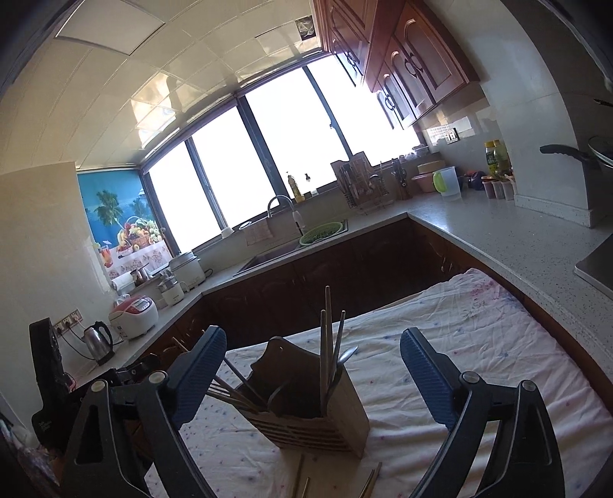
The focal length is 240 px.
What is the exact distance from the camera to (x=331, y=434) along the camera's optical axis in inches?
8.42

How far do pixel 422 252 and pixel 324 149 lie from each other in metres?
1.201

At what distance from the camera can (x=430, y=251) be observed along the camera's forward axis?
1.000 meters

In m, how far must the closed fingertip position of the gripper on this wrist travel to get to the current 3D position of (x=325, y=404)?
0.129

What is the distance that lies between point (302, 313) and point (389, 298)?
0.545 meters

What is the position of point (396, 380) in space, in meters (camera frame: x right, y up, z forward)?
(0.141, -0.194, 0.339)

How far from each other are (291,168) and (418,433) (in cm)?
198.0

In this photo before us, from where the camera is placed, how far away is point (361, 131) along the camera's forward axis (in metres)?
1.724

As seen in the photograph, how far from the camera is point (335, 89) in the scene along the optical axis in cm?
162.8

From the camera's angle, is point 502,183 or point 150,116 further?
point 150,116

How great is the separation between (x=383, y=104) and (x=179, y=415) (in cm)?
192.5

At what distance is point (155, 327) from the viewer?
3.746ft

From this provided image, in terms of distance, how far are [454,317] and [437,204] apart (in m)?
0.827

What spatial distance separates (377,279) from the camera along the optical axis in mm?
1330

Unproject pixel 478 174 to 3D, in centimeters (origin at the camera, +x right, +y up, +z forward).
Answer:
(86.7, 45.9, 93.6)

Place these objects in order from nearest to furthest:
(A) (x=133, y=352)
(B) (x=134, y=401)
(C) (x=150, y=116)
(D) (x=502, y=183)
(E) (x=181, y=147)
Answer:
(B) (x=134, y=401) → (D) (x=502, y=183) → (A) (x=133, y=352) → (C) (x=150, y=116) → (E) (x=181, y=147)

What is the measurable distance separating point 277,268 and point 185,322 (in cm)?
68.0

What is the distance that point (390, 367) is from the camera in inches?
14.65

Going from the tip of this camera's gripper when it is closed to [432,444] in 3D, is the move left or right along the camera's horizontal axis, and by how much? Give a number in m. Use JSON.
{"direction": "right", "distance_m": 0.151}

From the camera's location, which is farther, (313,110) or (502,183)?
(313,110)

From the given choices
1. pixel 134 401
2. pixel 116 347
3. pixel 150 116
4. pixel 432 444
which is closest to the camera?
pixel 134 401

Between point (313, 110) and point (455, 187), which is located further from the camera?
point (313, 110)

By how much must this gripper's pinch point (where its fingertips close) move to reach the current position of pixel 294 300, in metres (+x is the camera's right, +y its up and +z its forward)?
(-0.104, -0.197, 1.314)

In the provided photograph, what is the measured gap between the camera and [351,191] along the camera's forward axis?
4.999ft

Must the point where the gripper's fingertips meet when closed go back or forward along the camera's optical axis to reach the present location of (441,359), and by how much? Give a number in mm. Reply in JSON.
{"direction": "back", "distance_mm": 49}

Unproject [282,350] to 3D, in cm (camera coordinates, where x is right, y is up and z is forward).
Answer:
(-3.6, -10.7, 27.4)

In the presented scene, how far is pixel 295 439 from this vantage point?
25.1 centimetres
